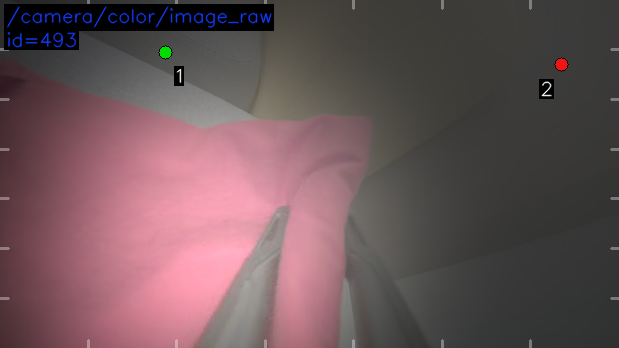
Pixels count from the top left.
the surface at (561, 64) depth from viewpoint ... 0.337 meters
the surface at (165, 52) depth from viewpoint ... 0.347 meters
